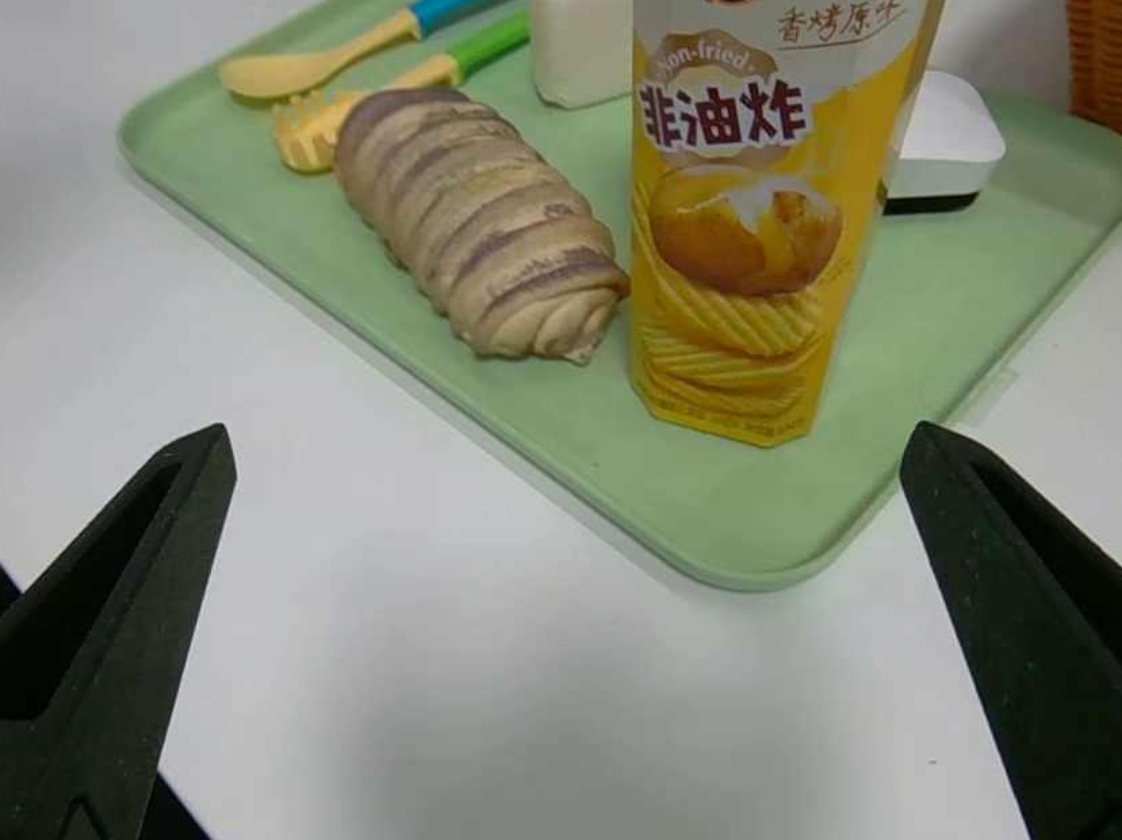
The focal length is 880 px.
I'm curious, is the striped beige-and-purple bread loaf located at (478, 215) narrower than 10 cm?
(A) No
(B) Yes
B

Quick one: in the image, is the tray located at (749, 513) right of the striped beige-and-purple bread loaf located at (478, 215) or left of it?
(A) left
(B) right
B

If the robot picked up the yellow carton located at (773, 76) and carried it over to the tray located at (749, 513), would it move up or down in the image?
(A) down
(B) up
A

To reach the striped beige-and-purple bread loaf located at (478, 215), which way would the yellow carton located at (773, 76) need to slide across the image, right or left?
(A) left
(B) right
A

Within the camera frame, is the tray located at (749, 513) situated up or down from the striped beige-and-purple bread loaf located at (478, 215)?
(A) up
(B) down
B

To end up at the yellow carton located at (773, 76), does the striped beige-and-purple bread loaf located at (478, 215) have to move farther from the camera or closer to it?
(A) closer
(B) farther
A

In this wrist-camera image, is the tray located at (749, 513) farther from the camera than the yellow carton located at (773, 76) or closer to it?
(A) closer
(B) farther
B

